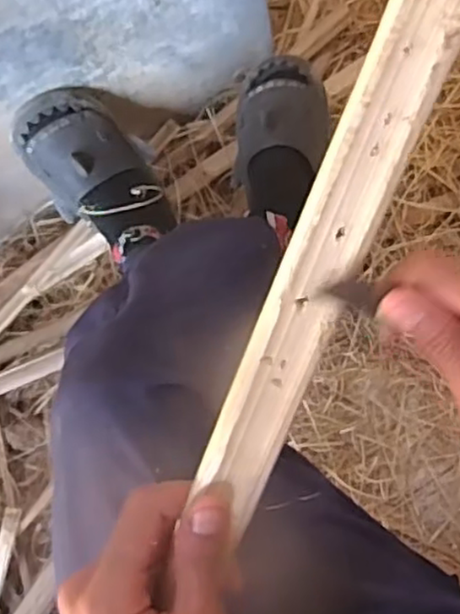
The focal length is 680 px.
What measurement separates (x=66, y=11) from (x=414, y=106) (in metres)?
0.667

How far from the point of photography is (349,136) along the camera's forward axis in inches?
10.60

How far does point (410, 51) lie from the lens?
0.849 feet

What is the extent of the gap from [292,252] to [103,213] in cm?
70.2

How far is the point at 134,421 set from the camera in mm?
459

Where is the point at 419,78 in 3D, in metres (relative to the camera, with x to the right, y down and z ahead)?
(0.075, -0.091, 0.261)

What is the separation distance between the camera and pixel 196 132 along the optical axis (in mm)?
1055

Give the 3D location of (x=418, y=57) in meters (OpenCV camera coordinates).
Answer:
(0.075, -0.098, 0.259)

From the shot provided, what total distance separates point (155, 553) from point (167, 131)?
2.778 feet

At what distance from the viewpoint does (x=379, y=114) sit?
0.876 ft

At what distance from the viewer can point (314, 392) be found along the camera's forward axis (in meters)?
0.938

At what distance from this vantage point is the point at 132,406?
0.461 metres

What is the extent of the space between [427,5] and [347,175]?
0.071 meters

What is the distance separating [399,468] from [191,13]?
0.675m

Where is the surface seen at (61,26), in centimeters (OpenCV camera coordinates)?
(-19.8, -33.5, 83.2)

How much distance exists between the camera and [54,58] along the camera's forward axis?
34.35 inches

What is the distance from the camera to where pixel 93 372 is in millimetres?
483
